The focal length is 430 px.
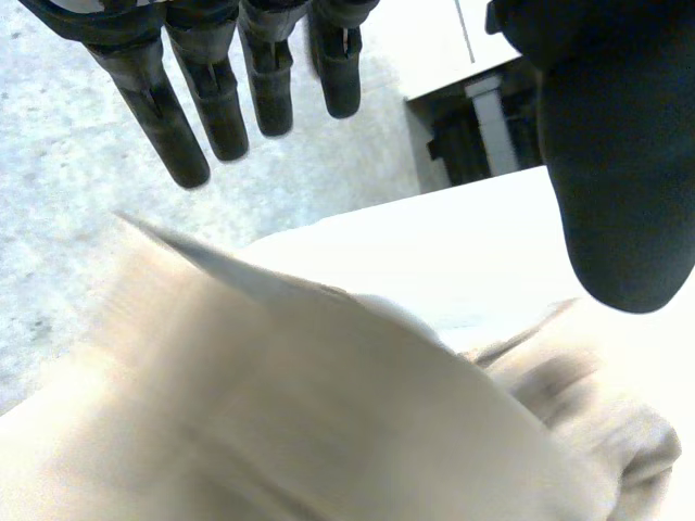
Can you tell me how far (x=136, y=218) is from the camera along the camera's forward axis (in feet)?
2.347

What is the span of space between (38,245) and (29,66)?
0.262 metres

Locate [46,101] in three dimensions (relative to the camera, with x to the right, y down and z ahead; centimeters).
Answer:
(-44.7, -24.1, 62.4)

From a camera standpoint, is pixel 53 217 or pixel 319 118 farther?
pixel 319 118

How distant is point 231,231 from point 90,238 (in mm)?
280

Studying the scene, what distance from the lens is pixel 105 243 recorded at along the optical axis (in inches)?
26.38

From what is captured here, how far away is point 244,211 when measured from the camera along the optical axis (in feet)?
3.011

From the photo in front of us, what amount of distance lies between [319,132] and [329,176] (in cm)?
12.2

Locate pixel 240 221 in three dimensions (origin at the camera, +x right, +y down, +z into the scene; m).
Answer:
(-0.228, -0.089, 0.903)

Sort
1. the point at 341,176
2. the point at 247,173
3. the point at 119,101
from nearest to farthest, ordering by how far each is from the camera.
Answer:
the point at 119,101 < the point at 247,173 < the point at 341,176

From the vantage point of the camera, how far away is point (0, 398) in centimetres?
54.1

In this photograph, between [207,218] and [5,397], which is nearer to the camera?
[5,397]

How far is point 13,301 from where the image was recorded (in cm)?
56.3

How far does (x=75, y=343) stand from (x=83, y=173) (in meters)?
0.260

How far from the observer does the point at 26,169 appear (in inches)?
23.33

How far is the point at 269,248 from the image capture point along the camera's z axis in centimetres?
82.5

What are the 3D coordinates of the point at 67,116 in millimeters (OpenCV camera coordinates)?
(-430, -226, 646)

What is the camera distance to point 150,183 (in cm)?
74.5

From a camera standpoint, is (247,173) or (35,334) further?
(247,173)

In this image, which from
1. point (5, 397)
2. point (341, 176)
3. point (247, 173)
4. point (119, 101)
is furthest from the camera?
point (341, 176)

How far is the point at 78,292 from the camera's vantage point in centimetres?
63.0

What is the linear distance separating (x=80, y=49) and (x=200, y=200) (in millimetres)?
301

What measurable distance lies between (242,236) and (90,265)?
31.4 centimetres
